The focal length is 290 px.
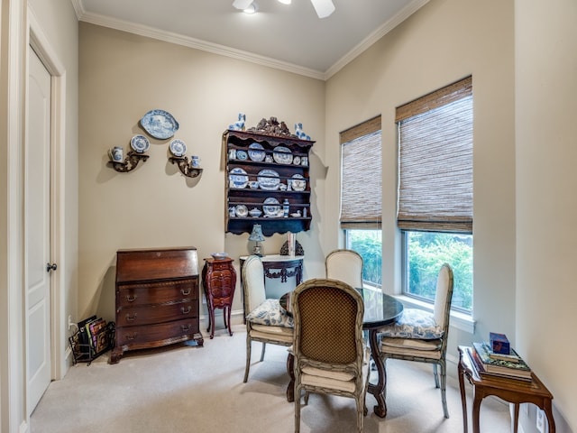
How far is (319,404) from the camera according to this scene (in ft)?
6.94

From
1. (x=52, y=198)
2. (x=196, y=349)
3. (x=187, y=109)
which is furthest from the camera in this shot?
(x=187, y=109)

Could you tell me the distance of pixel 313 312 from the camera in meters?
1.70

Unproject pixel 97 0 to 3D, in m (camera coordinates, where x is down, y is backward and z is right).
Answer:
(-2.16, -2.90, -1.91)

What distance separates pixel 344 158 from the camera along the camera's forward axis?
4125 millimetres

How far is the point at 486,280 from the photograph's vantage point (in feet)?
7.54

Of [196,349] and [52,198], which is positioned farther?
[196,349]

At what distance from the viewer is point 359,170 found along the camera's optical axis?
382 cm

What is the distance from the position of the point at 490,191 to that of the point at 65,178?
3552 mm

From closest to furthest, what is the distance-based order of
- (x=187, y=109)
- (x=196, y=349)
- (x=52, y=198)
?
(x=52, y=198) < (x=196, y=349) < (x=187, y=109)

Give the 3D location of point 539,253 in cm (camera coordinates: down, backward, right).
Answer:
(20, -155, 134)

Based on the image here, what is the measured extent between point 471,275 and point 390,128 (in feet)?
5.63

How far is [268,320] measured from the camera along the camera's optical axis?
244 centimetres

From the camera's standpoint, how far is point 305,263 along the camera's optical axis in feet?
14.1

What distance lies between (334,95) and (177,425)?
420cm

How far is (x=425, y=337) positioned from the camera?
80.4 inches

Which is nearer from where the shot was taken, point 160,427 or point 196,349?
point 160,427

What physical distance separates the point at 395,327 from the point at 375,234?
1.61 meters

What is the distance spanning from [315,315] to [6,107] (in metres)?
2.02

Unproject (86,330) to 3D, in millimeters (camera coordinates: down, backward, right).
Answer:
(1091, -2773, -1937)

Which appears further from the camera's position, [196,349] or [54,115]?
[196,349]

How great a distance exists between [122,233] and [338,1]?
3.37 meters

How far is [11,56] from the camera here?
1543mm
